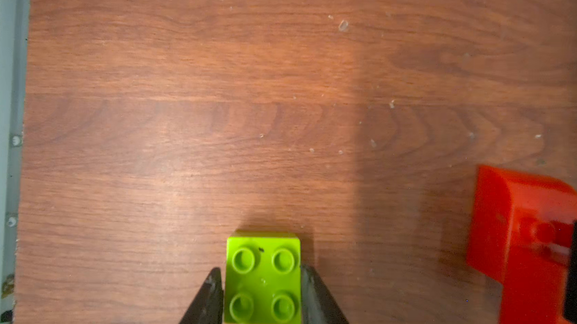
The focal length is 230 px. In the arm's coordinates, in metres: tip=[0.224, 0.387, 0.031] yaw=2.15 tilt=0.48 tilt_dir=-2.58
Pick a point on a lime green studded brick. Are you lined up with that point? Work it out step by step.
Lime green studded brick: pixel (263, 255)
Where the gripper would land: (266, 281)
Error right in the image ≈ -0.001 m
Error up in the image ≈ 0.009 m
Image right, in the arm's axes = (cos(yaw), sin(yaw)) = (cos(2.15), sin(2.15)) = (-0.547, 0.837)
Image up, in the arm's axes = (-sin(yaw), cos(yaw)) = (-0.837, -0.547)
Move = error right × image right + error up × image up = -0.001 × (-0.547, 0.837) + 0.009 × (-0.837, -0.547) = (-0.007, -0.006) m
Goal = tip + move = (0.224, 0.387) + (-0.007, -0.006) = (0.217, 0.381) m
Length of the move = √((-0.007)² + (-0.006)²) = 0.009 m
Lined up (within 0.02 m)? 0.009 < 0.02, so yes
